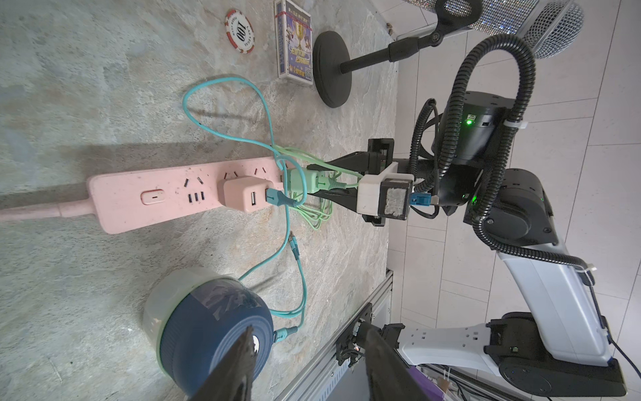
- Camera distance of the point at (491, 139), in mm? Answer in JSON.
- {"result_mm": 255}
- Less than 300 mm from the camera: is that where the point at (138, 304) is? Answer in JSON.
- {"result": true}
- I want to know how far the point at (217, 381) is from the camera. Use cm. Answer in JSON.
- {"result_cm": 6.5}
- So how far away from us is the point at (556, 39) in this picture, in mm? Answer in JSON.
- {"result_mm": 243}
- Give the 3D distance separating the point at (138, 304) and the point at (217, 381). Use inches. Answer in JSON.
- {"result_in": 8.1}
